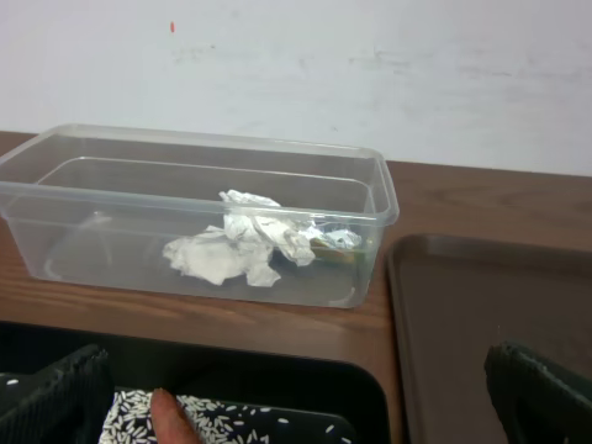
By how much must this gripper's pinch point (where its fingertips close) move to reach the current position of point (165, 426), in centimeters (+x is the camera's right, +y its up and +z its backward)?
(-7.1, -7.9, -12.4)

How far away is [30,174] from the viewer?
1.109 ft

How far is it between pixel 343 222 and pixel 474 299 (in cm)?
15.8

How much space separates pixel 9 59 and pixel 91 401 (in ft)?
2.090

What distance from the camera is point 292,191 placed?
0.399m

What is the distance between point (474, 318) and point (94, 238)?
0.314 metres

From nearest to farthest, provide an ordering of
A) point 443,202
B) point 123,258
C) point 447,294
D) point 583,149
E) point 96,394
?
point 96,394 → point 123,258 → point 447,294 → point 443,202 → point 583,149

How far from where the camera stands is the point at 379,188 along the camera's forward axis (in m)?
0.335

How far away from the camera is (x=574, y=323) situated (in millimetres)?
335

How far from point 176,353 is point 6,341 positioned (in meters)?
0.107

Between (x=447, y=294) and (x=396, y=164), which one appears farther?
(x=396, y=164)

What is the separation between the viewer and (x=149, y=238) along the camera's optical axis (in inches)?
12.06

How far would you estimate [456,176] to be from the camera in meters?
0.569

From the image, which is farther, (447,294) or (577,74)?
(577,74)

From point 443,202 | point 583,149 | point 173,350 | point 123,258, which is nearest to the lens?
point 173,350

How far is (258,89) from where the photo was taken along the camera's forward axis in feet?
1.805

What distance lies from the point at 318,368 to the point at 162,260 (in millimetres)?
155

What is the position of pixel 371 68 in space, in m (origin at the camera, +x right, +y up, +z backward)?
(0.100, 0.203, -0.527)

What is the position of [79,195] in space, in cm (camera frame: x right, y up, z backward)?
(-15.2, 1.9, -28.0)

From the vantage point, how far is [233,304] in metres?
0.332

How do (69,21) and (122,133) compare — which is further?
(69,21)

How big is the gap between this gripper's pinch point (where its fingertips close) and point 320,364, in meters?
0.150

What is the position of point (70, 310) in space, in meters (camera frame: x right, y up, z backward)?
(-0.178, -0.070, -0.315)

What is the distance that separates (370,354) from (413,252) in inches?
5.63

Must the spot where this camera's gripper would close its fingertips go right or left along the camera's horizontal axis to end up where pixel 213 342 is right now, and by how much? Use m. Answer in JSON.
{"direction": "left", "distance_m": 0.060}

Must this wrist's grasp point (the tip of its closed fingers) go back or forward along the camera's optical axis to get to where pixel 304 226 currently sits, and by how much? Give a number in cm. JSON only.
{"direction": "forward", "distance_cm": 19.7}

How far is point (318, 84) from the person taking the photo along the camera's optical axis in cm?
54.3
